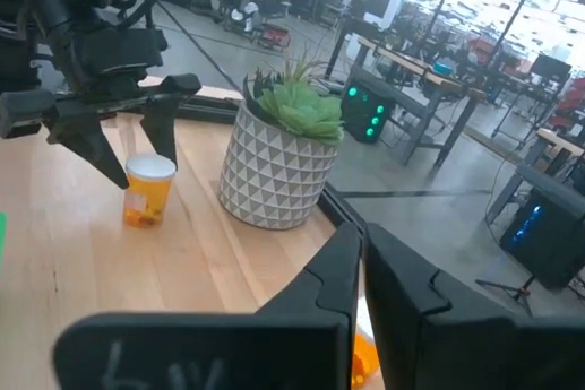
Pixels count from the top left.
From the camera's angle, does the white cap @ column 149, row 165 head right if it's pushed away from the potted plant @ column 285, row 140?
no
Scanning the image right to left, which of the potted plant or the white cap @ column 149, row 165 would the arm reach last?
the white cap
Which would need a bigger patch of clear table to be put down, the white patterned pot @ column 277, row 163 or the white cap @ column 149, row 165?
the white patterned pot
